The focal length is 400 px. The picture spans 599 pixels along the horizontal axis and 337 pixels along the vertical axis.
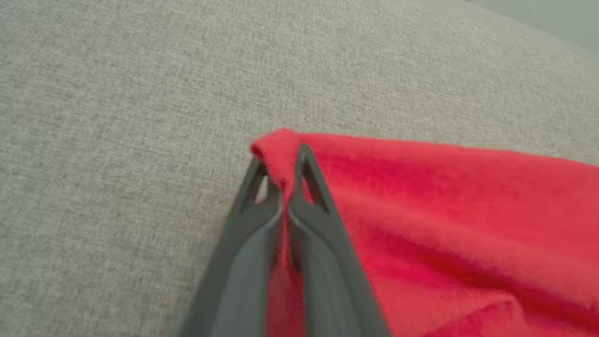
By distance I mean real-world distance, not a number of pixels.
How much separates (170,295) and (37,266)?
34mm

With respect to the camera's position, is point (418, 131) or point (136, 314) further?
point (418, 131)

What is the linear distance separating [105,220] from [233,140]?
5.0cm

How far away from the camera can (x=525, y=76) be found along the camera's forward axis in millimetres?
241

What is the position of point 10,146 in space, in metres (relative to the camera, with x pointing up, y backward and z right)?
(0.006, -0.110, -0.085)

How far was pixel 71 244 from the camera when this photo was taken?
103 millimetres

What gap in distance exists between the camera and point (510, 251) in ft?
0.463

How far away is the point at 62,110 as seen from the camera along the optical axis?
0.122 meters

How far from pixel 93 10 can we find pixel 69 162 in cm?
7.3

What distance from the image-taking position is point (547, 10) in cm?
61.7

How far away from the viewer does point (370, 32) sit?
21.1cm

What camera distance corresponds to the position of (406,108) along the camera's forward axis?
183mm

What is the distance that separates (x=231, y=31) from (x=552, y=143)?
169 millimetres

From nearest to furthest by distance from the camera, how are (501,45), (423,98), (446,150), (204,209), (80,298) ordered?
(80,298), (204,209), (446,150), (423,98), (501,45)

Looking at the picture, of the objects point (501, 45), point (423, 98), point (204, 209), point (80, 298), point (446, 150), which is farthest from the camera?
point (501, 45)

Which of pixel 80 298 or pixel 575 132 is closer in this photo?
pixel 80 298

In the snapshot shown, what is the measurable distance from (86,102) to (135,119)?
0.017 m

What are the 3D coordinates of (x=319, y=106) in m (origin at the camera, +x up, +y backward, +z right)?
(0.026, -0.164, 0.009)

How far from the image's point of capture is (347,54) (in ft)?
0.628

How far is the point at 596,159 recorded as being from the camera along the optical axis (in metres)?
0.211

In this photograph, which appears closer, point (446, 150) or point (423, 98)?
point (446, 150)

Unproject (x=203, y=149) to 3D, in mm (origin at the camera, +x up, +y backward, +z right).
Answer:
(6, -133, -32)
